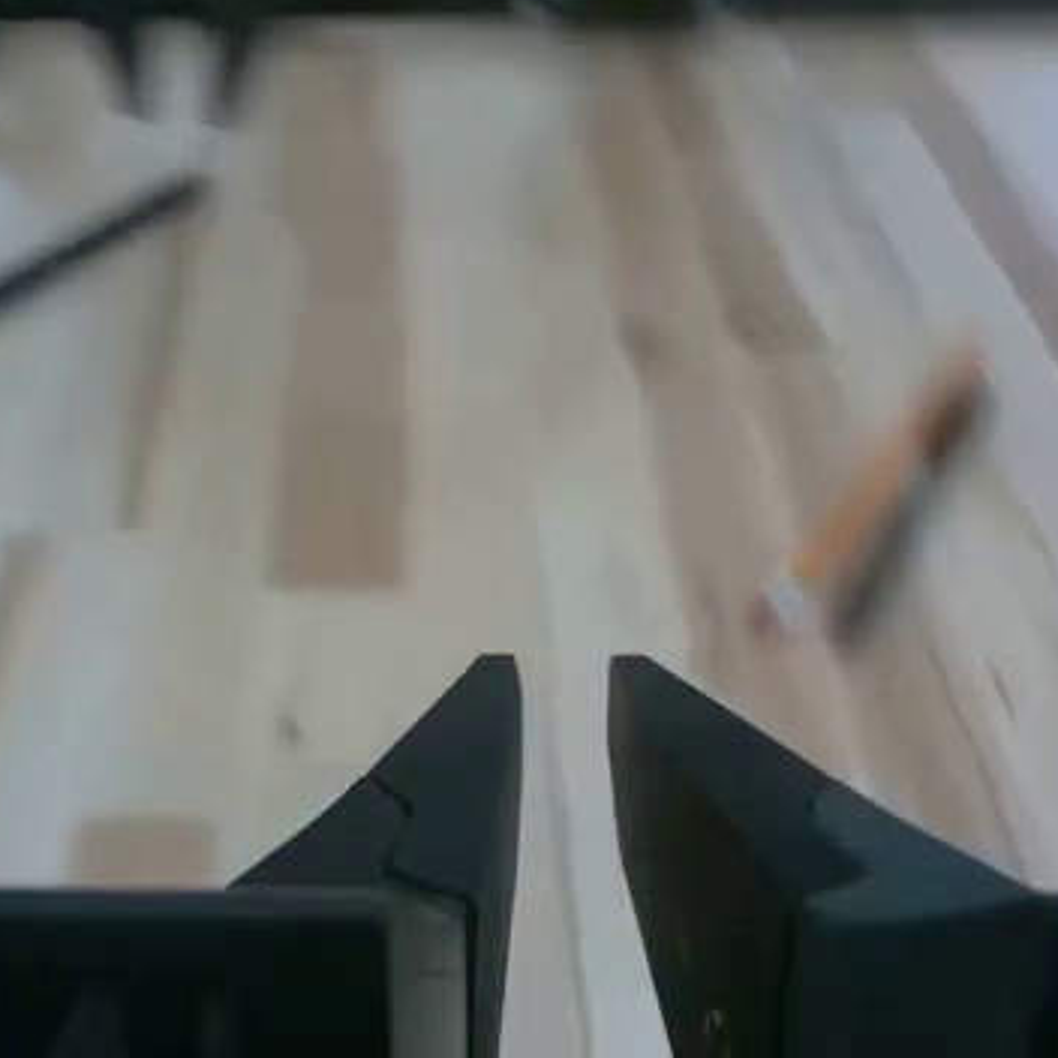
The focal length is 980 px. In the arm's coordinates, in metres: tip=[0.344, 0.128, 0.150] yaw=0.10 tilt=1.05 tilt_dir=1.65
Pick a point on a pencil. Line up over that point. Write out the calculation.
Pencil: at (873, 521)
Spot straight below the gripper: (484, 1030)
Error right in the image ≈ 0.134 m
Error up in the image ≈ 0.160 m
Image right, in the arm's axes = (cos(yaw), sin(yaw)) = (cos(0.10), sin(0.10)) = (0.995, 0.100)
Image up, in the arm's axes = (-sin(yaw), cos(yaw)) = (-0.100, 0.995)
Move = error right × image right + error up × image up = 0.134 × (0.995, 0.100) + 0.160 × (-0.100, 0.995) = (0.117, 0.173) m
Goal = tip + move = (0.344, 0.128) + (0.117, 0.173) = (0.461, 0.301) m
Length of the move = √(0.117² + 0.173²) = 0.209 m
Lined up already (within 0.02 m)? 0.209 ≥ 0.02, so no
